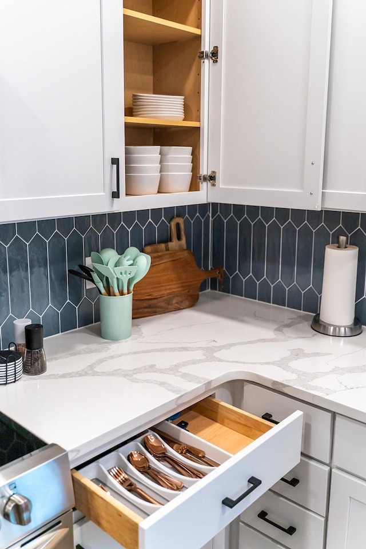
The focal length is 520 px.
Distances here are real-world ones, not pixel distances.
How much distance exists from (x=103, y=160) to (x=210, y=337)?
2.36 feet

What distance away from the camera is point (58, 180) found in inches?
55.0

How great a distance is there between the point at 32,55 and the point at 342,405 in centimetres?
119

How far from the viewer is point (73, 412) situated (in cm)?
128

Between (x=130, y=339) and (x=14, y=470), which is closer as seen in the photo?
(x=14, y=470)

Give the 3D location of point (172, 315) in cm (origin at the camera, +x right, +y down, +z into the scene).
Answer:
(-4, 17, 206)

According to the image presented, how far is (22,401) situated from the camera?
4.40ft

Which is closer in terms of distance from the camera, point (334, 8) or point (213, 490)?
point (213, 490)

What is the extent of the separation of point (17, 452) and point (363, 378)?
95 cm

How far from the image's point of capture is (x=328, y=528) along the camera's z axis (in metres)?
1.46

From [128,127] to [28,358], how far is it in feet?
2.98

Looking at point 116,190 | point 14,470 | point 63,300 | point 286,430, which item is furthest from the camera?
point 63,300

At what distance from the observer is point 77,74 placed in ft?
4.58

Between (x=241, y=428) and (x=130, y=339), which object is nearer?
(x=241, y=428)

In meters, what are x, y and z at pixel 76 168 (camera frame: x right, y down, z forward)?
(-0.30, -0.29, 1.44)

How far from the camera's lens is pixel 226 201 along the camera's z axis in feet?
6.07

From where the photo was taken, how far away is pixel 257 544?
164 cm

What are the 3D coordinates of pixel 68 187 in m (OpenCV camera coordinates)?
(-0.32, -0.24, 1.43)

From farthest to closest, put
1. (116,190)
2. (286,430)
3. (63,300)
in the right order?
(63,300) → (116,190) → (286,430)

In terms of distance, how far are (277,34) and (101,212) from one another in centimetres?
79

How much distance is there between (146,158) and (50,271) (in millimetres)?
513

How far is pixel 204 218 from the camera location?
2332 mm

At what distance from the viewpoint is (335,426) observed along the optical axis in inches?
54.7
